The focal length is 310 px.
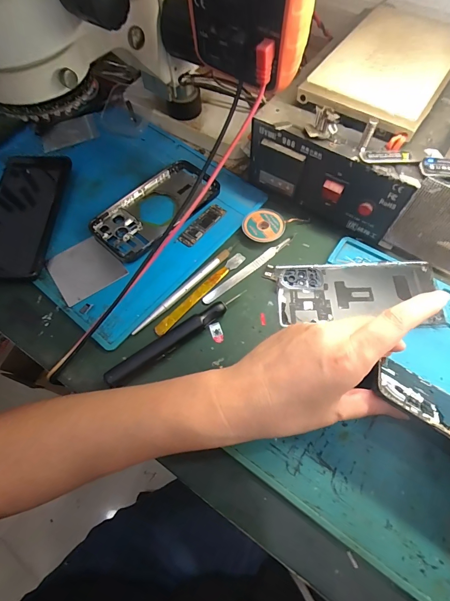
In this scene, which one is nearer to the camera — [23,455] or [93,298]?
[23,455]

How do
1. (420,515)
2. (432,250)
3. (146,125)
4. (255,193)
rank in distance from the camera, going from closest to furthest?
(420,515) < (432,250) < (255,193) < (146,125)

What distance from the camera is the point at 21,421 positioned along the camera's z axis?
216mm

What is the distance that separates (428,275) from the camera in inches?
12.14

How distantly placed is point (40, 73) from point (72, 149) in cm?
19.7

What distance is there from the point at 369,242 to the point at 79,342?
302 millimetres

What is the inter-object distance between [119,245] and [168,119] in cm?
19.2

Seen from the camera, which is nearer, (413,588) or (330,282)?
(413,588)

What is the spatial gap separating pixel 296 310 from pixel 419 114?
0.20 meters

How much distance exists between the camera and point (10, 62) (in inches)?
8.10

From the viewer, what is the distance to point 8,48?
0.20 metres

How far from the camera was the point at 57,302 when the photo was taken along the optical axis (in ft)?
0.98

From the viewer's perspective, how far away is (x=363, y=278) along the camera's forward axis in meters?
0.31

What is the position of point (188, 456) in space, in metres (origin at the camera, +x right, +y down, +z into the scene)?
(-0.029, 0.123, 0.243)

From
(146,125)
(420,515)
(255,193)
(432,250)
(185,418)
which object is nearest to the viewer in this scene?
(185,418)

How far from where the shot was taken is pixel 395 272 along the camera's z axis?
31.3 centimetres

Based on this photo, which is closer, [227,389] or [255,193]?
[227,389]

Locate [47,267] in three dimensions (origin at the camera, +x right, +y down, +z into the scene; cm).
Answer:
(-17.9, -3.3, 31.8)

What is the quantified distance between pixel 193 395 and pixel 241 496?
0.10m

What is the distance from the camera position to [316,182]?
310mm

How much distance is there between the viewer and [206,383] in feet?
0.71

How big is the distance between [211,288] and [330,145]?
0.17m

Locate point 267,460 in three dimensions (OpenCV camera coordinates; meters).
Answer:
(0.034, 0.126, 0.242)
